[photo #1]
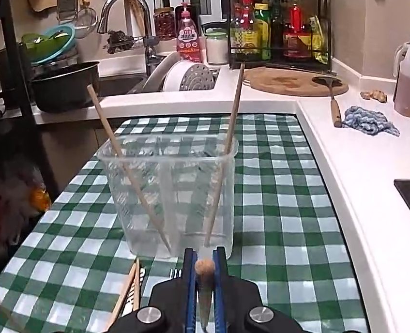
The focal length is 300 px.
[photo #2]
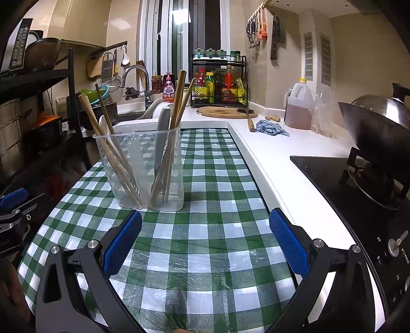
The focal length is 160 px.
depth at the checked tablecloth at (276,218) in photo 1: 17.1 inches
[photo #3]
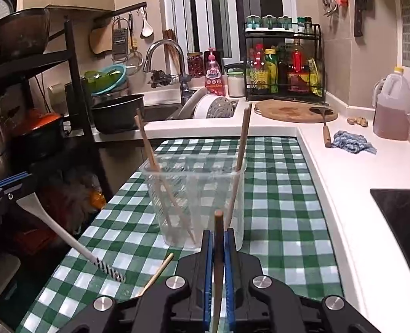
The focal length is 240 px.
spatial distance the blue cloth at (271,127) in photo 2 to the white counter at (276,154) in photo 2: 7.5 inches
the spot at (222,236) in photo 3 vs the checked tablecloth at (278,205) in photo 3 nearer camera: The spot at (222,236) in photo 3
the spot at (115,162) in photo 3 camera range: 38.4 inches
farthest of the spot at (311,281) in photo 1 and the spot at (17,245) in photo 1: The spot at (17,245) in photo 1
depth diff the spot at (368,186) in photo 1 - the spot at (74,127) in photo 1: -18.7 inches
